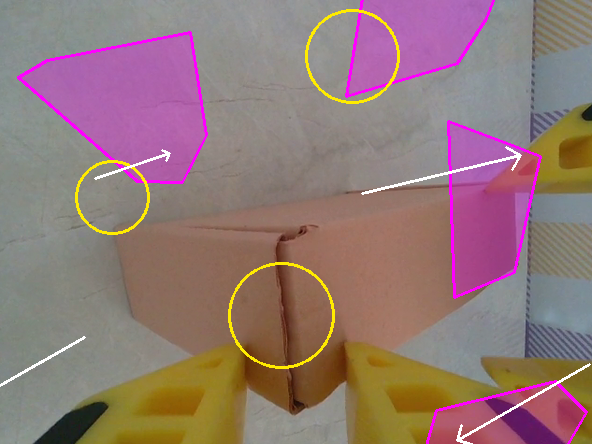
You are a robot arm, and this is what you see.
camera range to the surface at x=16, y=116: 0.123 meters
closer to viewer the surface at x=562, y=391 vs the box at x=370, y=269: the box at x=370, y=269
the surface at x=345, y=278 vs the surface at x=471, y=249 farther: the surface at x=471, y=249
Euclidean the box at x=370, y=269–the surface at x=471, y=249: 0.066 meters
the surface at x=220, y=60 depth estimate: 0.177 meters
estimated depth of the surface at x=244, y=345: 0.088 meters
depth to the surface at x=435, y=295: 0.121 meters
